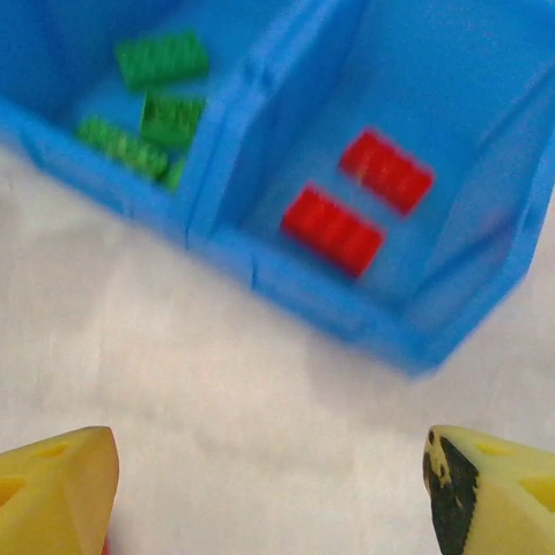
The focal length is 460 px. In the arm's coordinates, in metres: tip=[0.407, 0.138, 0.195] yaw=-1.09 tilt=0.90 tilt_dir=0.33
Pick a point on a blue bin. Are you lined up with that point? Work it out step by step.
Blue bin: pixel (471, 83)
Spot straight below the gripper: (214, 474)
Gap right in the picture ≈ 0.178 m
Gap up in the picture ≈ 0.265 m
Picture right, in the arm's axes = (cos(yaw), sin(yaw)) = (cos(-1.09), sin(-1.09)) = (0.462, -0.887)
Picture up, in the arm's axes = (-sin(yaw), cos(yaw)) = (0.887, 0.462)
Move = gap right × picture right + gap up × picture up = 0.178 × (0.462, -0.887) + 0.265 × (0.887, 0.462) = (0.317, -0.035) m
New position = tip + move = (0.407, 0.138) + (0.317, -0.035) = (0.724, 0.103) m
Distance to move = √(0.317² + (-0.035)²) = 0.319 m
Lined up (within 0.02 m)? 0.319 ≥ 0.02, so no
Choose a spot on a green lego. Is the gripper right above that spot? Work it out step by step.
Green lego: pixel (152, 60)
Spot straight below the gripper: (214, 474)
Gap right in the picture ≈ -0.058 m
Gap up in the picture ≈ 0.280 m
Picture right, in the arm's axes = (cos(yaw), sin(yaw)) = (cos(-1.09), sin(-1.09)) = (0.462, -0.887)
Picture up, in the arm's axes = (-sin(yaw), cos(yaw)) = (0.887, 0.462)
Move = gap right × picture right + gap up × picture up = -0.058 × (0.462, -0.887) + 0.280 × (0.887, 0.462) = (0.222, 0.181) m
New position = tip + move = (0.407, 0.138) + (0.222, 0.181) = (0.629, 0.319) m
Distance to move = √(0.222² + 0.181²) = 0.286 m
Lined up (within 0.02 m)? 0.286 ≥ 0.02, so no
